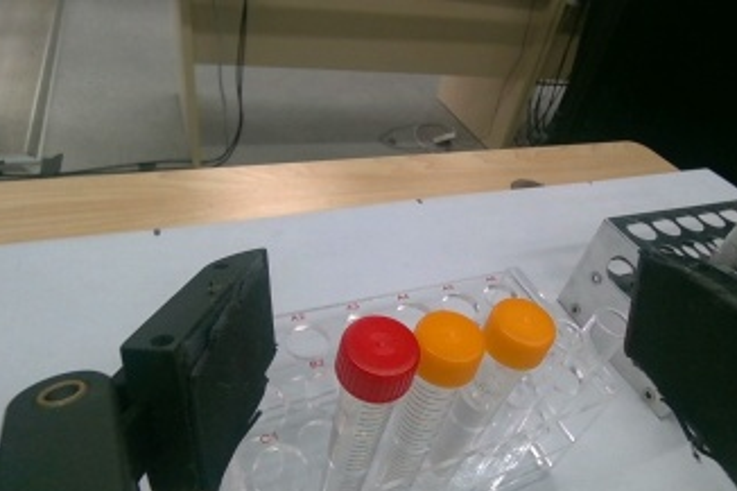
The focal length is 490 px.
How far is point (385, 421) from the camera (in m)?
0.137
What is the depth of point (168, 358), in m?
0.063
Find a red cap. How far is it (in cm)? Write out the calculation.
Location: (376, 358)
Edge pixels: (357, 397), (395, 320)
Apparent size = √((395 − 357)² + (397 − 320)²) = 86 px
Real size ≈ 2.2 cm
Distance from the camera = focal length × real size ÷ apparent size = 490 × 2.2 ÷ 86 = 12.5 cm
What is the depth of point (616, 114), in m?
1.410
